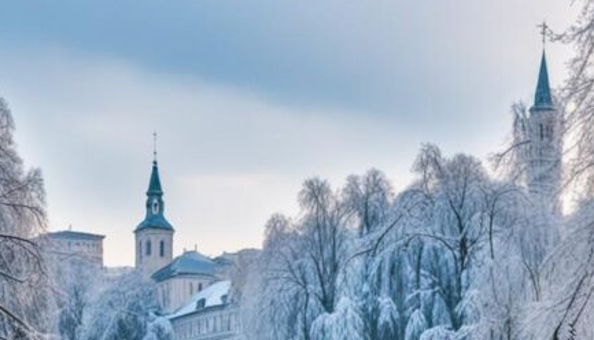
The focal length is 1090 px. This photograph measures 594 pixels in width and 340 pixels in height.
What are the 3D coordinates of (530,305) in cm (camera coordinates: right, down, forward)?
(604, 350, 2774)

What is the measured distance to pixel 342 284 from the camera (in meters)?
44.0

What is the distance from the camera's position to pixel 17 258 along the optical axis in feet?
124

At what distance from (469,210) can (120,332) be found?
24.5m

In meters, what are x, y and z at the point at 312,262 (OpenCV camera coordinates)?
(0.65, 3.91, 45.93)

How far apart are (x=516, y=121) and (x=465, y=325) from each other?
24.2ft

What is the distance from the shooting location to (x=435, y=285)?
41.6 meters

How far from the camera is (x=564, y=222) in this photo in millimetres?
26640

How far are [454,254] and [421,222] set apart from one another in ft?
5.81

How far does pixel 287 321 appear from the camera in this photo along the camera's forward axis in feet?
147

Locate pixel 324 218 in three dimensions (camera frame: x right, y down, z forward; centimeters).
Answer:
(119, 209, 4658)

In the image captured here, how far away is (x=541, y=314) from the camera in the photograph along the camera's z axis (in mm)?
26584

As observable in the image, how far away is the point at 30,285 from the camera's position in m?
37.9

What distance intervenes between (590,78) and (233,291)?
49.3 metres

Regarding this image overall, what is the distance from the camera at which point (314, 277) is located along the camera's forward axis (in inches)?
1800

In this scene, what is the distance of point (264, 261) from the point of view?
46.6 metres

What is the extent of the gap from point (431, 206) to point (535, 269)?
9.61 metres

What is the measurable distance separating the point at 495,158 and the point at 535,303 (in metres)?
4.31
